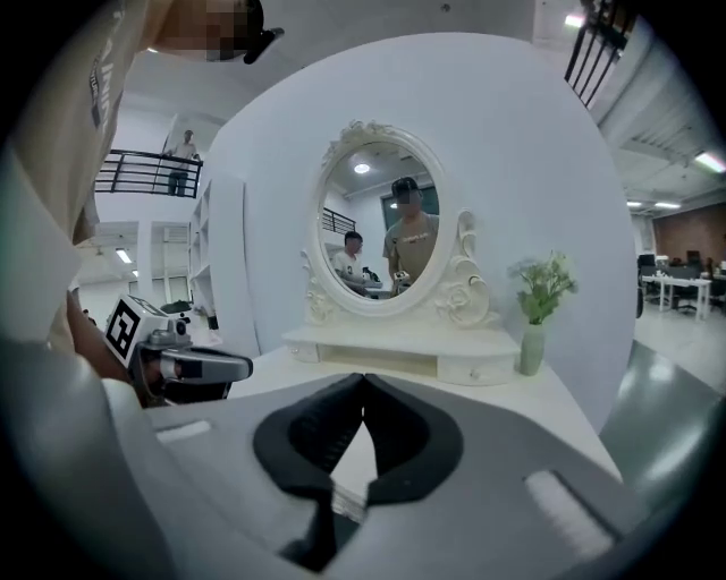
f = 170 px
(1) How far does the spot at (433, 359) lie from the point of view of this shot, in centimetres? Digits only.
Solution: 47.6
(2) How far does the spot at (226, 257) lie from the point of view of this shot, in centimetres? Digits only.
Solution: 94.6
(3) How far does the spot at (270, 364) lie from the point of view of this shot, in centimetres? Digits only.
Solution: 56.9
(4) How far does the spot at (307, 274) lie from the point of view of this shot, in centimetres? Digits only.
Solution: 72.2
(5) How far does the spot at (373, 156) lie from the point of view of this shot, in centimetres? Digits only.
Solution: 54.1
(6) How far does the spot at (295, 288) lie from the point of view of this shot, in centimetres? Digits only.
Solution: 80.3
